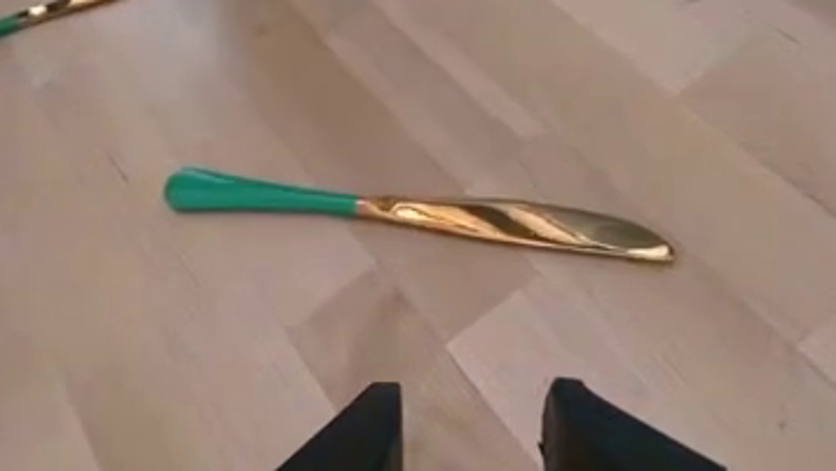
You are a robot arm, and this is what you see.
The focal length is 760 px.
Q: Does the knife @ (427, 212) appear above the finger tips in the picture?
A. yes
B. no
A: A
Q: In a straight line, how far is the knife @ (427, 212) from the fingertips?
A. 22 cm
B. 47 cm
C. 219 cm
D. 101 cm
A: A
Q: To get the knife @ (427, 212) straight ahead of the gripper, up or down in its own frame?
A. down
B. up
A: A
